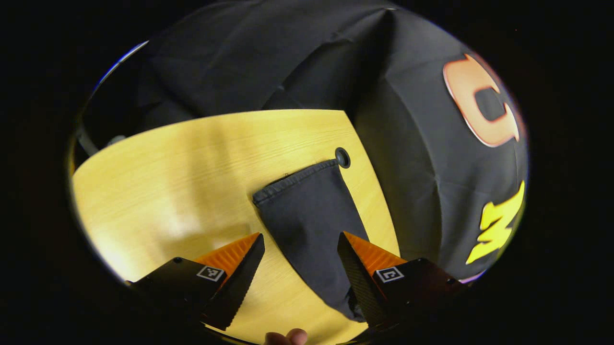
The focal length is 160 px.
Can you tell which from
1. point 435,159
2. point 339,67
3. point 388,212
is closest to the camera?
point 435,159

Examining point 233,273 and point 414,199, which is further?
point 414,199

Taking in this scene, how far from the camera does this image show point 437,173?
304mm

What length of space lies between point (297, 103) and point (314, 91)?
101 millimetres

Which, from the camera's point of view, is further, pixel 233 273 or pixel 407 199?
pixel 407 199

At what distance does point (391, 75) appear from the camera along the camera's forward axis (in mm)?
283

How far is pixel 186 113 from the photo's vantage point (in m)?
0.494

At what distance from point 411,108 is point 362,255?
405mm

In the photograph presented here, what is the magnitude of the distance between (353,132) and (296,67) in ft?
1.071

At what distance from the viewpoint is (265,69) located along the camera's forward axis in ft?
1.262

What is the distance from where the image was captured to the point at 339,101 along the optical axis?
45.0 cm

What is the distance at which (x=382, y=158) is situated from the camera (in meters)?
0.424

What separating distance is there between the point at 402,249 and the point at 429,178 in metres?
0.372

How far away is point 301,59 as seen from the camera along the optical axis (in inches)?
14.31

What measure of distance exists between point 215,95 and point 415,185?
2.579ft

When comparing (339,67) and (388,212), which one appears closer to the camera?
(339,67)

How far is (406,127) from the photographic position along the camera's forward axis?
327 millimetres

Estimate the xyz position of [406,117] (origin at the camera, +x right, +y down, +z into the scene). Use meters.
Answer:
(0.266, -0.170, 0.315)

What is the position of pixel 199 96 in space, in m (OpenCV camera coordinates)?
(-0.429, -0.361, 0.432)

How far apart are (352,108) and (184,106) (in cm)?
68.9

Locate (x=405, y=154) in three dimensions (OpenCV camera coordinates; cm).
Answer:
(27.6, -6.4, 35.8)

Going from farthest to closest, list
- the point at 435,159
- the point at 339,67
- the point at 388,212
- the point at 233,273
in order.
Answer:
the point at 388,212 → the point at 339,67 → the point at 435,159 → the point at 233,273

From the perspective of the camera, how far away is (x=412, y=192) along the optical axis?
37.8cm
